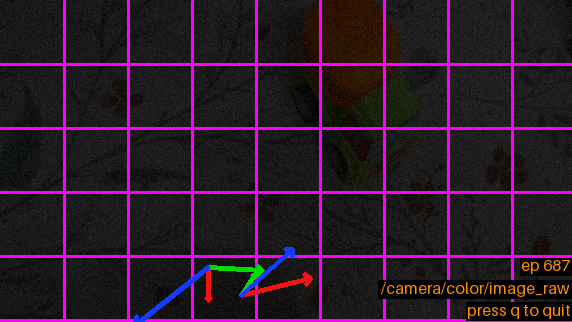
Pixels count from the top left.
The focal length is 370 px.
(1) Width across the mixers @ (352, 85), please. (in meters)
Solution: I'd estimate 0.039 m.
